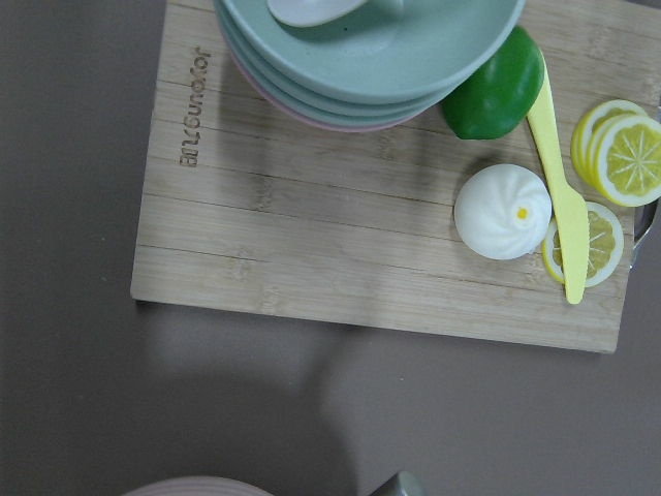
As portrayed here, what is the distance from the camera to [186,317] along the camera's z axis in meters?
0.311

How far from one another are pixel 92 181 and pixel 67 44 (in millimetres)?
83

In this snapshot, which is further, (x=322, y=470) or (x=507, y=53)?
(x=322, y=470)

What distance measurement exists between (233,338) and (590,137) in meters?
0.272

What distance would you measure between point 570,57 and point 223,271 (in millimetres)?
270

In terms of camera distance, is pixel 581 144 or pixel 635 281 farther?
pixel 635 281

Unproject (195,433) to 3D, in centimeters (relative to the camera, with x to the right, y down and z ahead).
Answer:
(-9.1, 12.5, 31.8)

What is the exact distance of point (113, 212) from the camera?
0.983 feet

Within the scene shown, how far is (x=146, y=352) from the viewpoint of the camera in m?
0.310

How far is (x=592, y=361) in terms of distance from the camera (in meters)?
0.353

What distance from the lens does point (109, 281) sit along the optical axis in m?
0.303

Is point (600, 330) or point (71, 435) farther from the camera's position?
point (600, 330)

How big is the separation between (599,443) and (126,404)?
34.3 centimetres

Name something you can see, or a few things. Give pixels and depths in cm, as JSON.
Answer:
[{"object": "wooden board", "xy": [362, 238], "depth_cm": 30.7}]

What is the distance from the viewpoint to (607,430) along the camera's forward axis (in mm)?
360

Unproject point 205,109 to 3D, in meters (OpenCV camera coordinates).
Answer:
(-0.076, -0.083, 0.287)

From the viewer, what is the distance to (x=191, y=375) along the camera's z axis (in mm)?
315

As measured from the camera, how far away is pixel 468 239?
301mm
